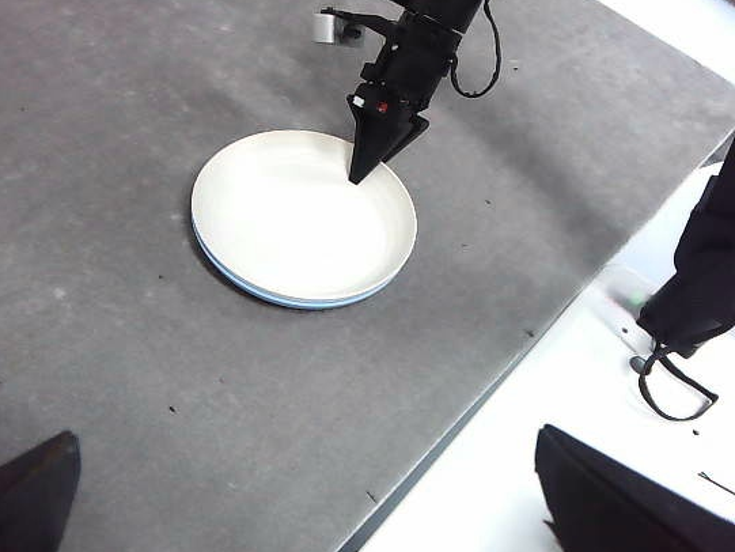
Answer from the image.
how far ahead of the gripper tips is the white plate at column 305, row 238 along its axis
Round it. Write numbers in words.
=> seventeen inches
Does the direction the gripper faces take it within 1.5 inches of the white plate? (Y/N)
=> N
